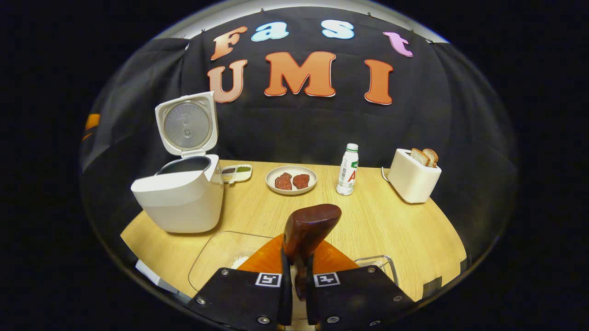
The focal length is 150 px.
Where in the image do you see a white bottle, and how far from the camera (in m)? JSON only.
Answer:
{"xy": [348, 169], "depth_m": 0.451}

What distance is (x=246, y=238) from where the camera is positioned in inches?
12.27

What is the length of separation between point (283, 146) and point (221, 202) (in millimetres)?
519

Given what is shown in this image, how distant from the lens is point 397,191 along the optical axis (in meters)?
0.455

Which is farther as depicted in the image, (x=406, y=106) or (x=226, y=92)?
(x=226, y=92)

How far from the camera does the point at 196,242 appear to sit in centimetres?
27.3

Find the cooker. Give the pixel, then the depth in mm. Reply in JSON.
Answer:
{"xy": [183, 197], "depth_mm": 235}

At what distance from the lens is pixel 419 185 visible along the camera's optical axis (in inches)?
13.89

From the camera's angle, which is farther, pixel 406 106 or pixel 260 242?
pixel 406 106

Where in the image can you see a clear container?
(220, 254)

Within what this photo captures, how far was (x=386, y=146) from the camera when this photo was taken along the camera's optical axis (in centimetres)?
70.8

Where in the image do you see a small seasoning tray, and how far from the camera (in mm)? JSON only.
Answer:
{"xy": [236, 172], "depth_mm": 657}

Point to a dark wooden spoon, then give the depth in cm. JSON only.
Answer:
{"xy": [311, 227], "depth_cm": 7.9}

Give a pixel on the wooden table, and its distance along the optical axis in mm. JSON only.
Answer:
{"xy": [377, 220], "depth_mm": 356}

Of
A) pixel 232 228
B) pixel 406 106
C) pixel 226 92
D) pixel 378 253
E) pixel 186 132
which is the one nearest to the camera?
pixel 378 253

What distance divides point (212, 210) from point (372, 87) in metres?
0.873

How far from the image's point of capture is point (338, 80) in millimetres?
588

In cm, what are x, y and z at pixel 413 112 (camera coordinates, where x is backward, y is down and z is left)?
(-57.1, -35.4, -65.6)

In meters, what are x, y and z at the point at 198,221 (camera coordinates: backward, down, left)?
(-0.272, 0.144, 0.234)

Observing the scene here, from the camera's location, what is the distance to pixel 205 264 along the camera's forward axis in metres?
0.217

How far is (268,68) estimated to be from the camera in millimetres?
601

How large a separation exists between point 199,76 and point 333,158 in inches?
43.20

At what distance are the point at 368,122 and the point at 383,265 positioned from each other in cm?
71.0
